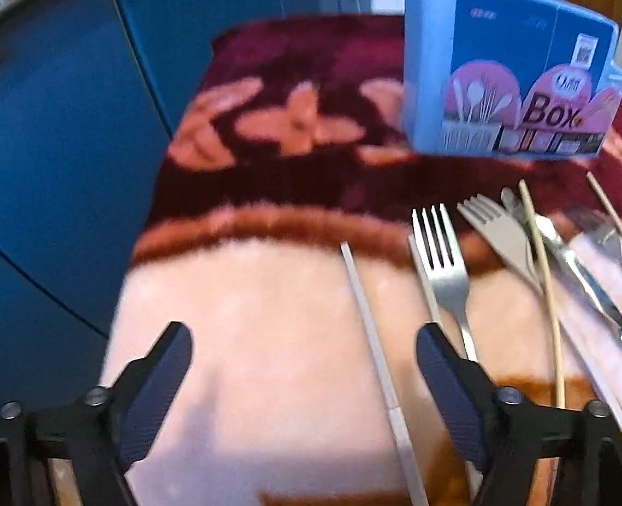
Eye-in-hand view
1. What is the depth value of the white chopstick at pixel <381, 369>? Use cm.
Roughly 14.1 cm
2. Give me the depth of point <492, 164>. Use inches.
Roughly 8.1 in
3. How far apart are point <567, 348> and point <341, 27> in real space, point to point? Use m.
Roughly 0.425 m
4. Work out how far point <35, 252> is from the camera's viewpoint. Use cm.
Roughly 40.5 cm
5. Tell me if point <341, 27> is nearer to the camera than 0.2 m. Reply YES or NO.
NO
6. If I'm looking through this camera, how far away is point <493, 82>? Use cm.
Roughly 16.4 cm
